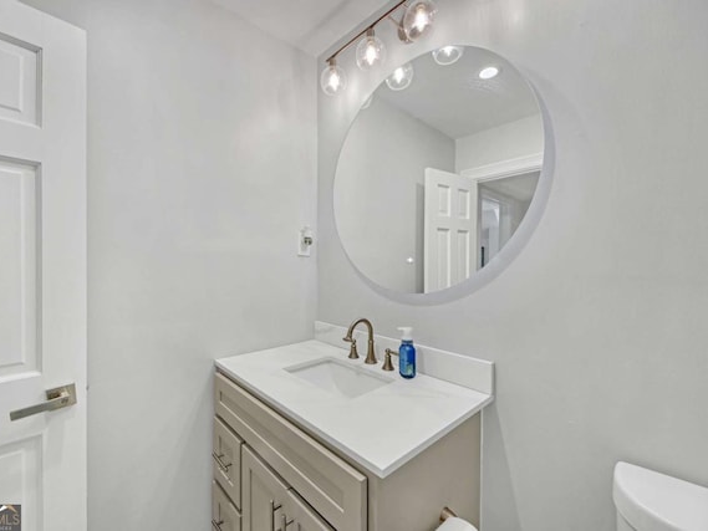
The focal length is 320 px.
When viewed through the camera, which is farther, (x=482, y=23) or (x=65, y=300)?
(x=482, y=23)

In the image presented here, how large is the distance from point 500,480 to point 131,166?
1.71m

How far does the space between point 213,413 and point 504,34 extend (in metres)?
1.85

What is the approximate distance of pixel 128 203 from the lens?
1.14 m

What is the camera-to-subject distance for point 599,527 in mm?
891

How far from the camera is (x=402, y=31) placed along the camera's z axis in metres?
1.19

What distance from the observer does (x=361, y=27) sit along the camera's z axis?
1497mm

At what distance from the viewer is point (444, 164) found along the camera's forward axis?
1238mm

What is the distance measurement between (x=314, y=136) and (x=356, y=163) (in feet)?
1.24

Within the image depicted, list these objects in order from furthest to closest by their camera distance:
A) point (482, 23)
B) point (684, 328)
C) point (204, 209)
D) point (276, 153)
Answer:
point (276, 153), point (204, 209), point (482, 23), point (684, 328)

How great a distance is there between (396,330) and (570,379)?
2.05ft

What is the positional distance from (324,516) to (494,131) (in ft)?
4.19

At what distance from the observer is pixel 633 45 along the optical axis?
841mm

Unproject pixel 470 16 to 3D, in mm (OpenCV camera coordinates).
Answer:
(410, -880, 1135)

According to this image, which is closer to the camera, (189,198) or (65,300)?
(65,300)

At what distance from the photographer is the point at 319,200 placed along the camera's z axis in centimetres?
176

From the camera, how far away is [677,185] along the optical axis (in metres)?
0.79

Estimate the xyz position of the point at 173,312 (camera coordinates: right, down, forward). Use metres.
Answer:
(-0.75, 0.19, 1.26)

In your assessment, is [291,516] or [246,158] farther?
[246,158]

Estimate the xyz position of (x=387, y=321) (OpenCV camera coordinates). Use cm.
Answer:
(15, 25, 141)

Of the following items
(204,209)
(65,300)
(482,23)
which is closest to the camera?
(65,300)

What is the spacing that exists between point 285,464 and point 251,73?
1634 mm

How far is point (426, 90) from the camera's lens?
128cm
